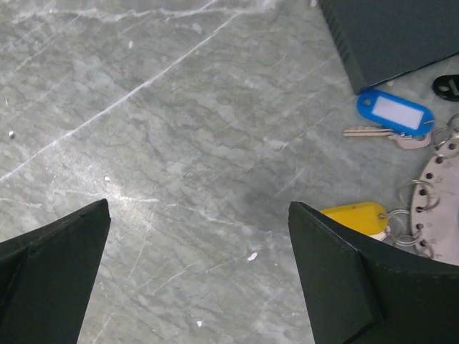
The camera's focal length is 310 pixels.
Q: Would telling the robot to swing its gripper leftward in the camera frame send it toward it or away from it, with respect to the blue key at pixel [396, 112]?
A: away from it
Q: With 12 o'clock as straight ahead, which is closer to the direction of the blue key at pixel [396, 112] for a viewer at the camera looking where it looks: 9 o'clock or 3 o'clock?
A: 3 o'clock
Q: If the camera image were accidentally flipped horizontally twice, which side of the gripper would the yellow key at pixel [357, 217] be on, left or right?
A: right
